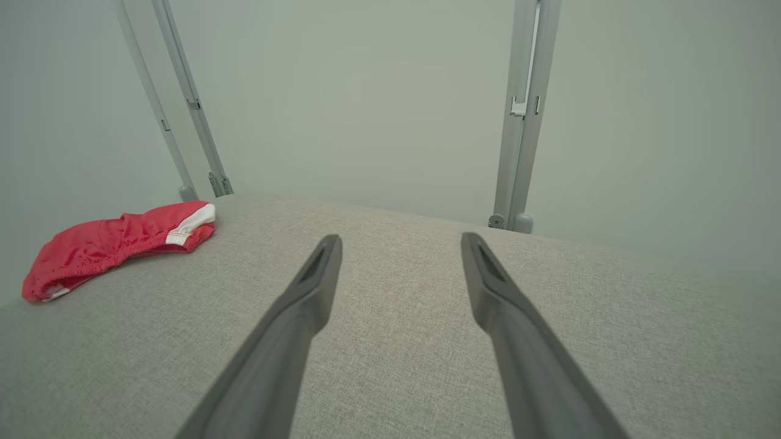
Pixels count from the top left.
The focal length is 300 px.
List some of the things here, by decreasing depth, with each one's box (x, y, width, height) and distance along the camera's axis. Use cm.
1. grey metal post: [489, 0, 48, 228]; 54.5 cm
2. red cloth: [22, 201, 193, 101]; 40.6 cm

